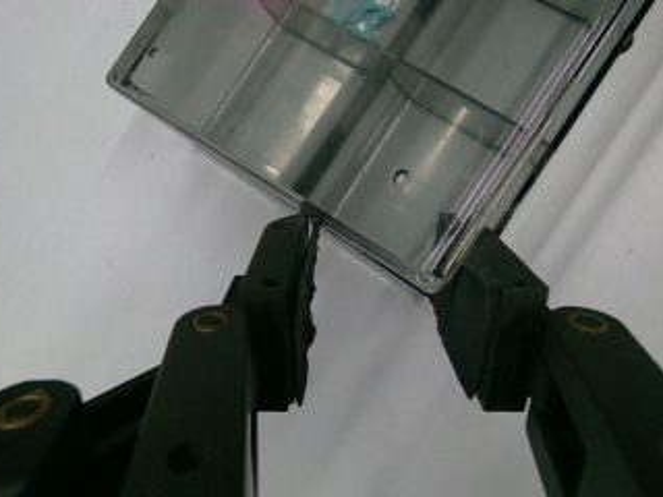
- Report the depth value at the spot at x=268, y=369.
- approximately 3.2 in
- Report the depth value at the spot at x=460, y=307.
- approximately 3.7 in
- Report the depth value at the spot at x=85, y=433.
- approximately 2.5 in
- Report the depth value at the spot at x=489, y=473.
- approximately 6.1 in
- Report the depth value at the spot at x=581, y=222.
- approximately 6.2 in
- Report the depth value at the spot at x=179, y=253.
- approximately 7.1 in
